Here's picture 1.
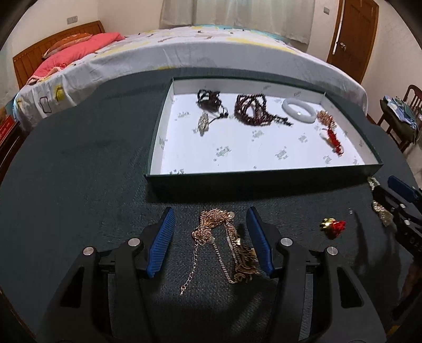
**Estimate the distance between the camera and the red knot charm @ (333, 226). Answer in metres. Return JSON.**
{"answer_m": 0.117}

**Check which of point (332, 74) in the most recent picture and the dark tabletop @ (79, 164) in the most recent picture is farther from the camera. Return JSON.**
{"answer": "point (332, 74) in the most recent picture"}

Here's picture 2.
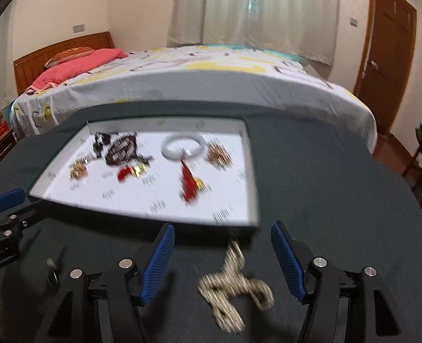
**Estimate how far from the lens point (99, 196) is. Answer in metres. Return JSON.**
{"answer_m": 0.211}

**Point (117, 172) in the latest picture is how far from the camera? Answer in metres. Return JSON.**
{"answer_m": 0.245}

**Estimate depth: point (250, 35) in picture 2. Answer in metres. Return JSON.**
{"answer_m": 1.366}

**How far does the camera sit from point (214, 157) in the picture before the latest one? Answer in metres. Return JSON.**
{"answer_m": 0.175}

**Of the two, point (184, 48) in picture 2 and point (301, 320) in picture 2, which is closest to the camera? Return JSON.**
{"answer": "point (301, 320) in picture 2"}

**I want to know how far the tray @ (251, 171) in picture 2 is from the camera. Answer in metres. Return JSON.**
{"answer_m": 0.211}

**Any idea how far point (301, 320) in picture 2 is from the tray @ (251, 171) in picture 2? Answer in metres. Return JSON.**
{"answer_m": 0.168}

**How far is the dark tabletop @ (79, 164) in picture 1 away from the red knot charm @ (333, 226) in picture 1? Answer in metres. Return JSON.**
{"answer_m": 0.303}

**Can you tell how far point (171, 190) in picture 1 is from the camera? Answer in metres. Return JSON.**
{"answer_m": 0.135}

